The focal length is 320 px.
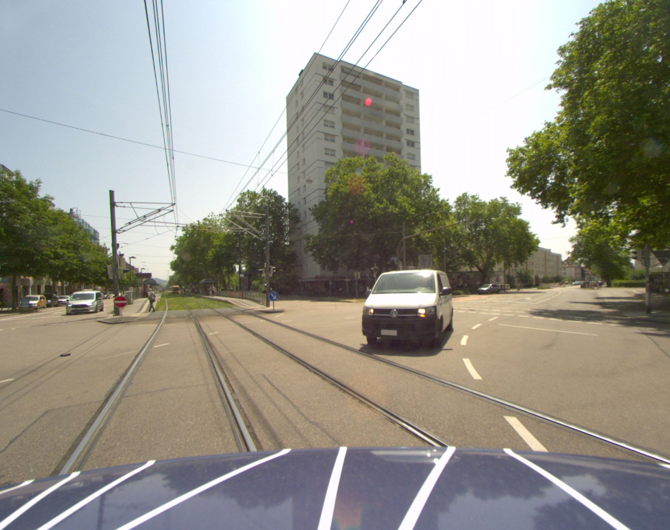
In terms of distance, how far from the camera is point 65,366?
7.48 meters

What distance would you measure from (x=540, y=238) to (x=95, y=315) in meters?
61.6

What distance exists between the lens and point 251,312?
2085 cm

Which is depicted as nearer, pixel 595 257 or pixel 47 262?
pixel 47 262

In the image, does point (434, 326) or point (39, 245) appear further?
point (39, 245)

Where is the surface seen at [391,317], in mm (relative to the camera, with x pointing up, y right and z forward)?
(-1239, 1341, 7440)

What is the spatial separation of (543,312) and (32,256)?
42.7 metres

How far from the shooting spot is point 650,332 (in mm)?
9632

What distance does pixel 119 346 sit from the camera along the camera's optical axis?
9795mm

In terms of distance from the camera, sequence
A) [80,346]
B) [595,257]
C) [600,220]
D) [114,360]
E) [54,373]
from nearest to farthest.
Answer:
[54,373], [114,360], [80,346], [600,220], [595,257]

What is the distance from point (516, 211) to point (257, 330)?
6196 cm

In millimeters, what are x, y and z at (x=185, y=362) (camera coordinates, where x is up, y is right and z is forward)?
(-2236, -3389, 7239)

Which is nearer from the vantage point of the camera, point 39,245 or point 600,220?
point 600,220

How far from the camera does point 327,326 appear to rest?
13.0 metres

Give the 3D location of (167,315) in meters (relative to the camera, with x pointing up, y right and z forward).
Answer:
(-3.31, -10.70, 20.60)

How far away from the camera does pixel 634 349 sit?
7.27 m

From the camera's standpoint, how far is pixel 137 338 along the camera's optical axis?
443 inches

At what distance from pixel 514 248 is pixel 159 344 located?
65.0 meters

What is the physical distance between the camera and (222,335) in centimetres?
1118

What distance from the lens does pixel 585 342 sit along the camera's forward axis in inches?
320

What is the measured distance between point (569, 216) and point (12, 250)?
2044 inches

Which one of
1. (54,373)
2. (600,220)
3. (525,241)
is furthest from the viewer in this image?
(525,241)

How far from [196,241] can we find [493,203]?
61217 millimetres
